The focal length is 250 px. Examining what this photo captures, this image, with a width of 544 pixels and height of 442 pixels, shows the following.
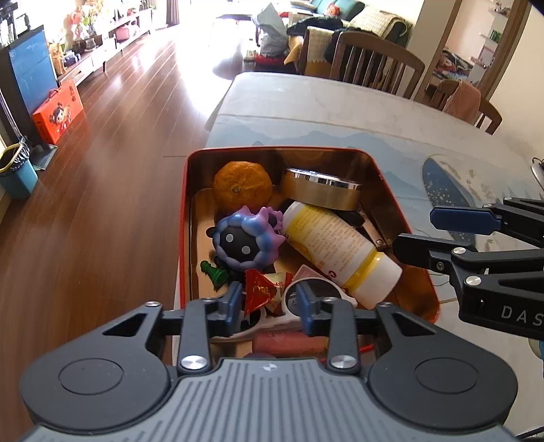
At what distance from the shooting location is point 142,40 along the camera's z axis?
8.646 ft

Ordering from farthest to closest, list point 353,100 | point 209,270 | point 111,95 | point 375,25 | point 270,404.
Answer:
point 111,95, point 375,25, point 353,100, point 209,270, point 270,404

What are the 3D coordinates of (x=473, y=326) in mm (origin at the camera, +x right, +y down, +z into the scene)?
(241, 117, 210)

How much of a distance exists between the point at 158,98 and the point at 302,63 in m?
1.153

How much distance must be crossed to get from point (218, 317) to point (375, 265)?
0.434 ft

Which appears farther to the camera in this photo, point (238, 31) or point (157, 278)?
point (238, 31)

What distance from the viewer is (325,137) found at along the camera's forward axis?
13.74 inches

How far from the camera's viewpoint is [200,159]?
8.47 inches

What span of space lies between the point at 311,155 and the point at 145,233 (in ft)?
3.261

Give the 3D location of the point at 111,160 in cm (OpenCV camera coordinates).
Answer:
(-93.6, -39.6, 126.5)

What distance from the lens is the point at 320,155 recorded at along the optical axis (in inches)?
9.51

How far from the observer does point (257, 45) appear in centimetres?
209.9

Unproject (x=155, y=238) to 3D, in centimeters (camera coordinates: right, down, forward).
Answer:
(-49.3, 5.1, 102.9)

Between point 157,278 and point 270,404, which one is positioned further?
point 157,278

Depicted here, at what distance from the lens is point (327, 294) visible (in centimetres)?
18.6

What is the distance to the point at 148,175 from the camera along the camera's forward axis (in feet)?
4.025

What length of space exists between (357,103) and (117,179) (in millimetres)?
1251

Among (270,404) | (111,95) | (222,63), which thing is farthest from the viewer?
(222,63)

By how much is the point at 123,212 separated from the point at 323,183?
1.155 m

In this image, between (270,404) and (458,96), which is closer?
(270,404)

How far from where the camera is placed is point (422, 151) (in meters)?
0.379

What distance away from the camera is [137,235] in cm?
102.6

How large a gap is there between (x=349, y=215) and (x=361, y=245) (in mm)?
32
